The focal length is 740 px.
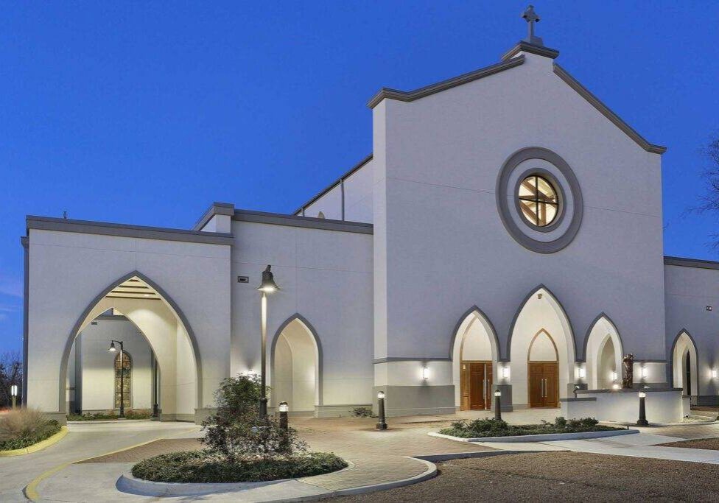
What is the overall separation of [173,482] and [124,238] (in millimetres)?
12944

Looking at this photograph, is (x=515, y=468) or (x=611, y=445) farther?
(x=611, y=445)

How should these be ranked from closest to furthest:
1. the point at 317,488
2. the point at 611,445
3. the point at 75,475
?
the point at 317,488
the point at 75,475
the point at 611,445

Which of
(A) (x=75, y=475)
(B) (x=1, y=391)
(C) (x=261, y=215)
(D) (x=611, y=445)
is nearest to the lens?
(A) (x=75, y=475)

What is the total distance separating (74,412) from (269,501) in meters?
28.1

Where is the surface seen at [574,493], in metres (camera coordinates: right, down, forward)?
(3.04, 3.41, 10.47)

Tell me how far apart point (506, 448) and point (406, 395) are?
9485 mm

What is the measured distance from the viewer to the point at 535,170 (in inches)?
1137

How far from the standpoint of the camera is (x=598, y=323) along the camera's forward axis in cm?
3064

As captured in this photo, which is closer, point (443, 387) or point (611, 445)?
point (611, 445)

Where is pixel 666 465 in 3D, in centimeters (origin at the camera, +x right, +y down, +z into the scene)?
(538, 375, 1303)

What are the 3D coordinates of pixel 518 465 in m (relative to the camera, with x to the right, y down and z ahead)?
(2.87, 3.87, 13.45)

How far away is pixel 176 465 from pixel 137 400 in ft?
77.6

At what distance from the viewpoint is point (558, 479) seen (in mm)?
11758

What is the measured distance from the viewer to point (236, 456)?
12.1 m

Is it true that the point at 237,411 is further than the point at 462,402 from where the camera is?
No

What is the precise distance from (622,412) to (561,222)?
8870 millimetres

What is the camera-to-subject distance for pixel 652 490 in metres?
10.6

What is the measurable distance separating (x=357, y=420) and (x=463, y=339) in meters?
6.75

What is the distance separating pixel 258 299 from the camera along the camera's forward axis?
2481cm

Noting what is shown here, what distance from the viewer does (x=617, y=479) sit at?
457 inches

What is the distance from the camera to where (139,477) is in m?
11.6

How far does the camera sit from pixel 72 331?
21484 mm
